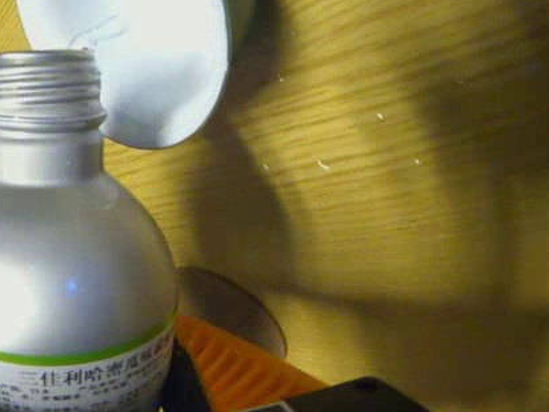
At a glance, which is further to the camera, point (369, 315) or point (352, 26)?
point (369, 315)

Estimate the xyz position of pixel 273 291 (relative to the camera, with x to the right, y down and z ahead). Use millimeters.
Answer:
(3, 50, 224)

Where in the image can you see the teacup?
(128, 7)

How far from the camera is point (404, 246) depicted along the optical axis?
167 mm

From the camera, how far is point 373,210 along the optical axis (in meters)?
0.165

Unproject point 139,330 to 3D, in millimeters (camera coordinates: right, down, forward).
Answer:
(-28, 33, 92)

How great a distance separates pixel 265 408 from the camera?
0.092 m

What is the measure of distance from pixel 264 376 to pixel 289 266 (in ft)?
0.320

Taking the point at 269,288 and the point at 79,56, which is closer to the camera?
the point at 79,56

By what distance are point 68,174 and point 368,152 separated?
104 mm

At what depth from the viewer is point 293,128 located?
160 mm

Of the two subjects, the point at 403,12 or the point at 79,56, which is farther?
the point at 403,12

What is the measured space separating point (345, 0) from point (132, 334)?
0.119 m

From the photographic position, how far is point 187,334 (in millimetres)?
132

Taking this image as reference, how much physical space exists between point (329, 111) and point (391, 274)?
0.266 ft

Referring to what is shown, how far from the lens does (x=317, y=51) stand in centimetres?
13.5

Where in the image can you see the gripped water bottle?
(51, 275)

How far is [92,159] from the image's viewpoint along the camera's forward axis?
0.089m

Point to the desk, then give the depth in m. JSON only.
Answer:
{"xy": [403, 32], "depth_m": 0.118}

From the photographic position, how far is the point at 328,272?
19.7 cm
